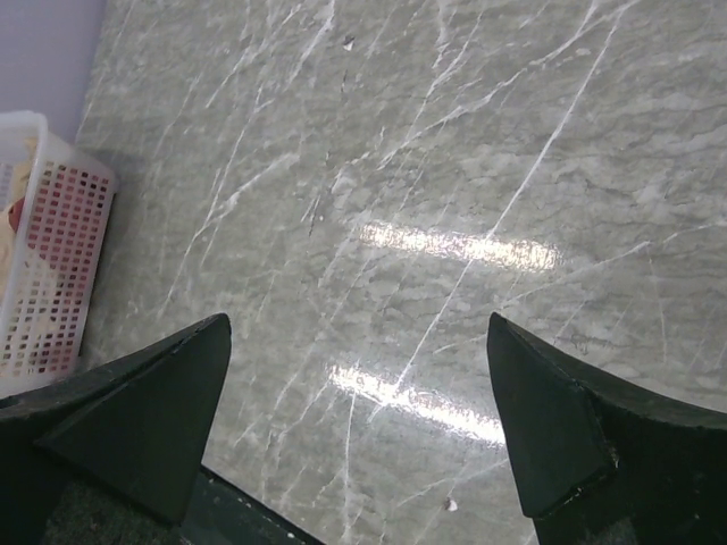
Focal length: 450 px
### which one is more distant point (503, 409) or point (537, 442)
point (503, 409)

### Depth to point (450, 274), please.
321 mm

### Along the viewing direction, how far away is point (340, 111)?
396 mm

### Find the depth of point (298, 55).
435 mm

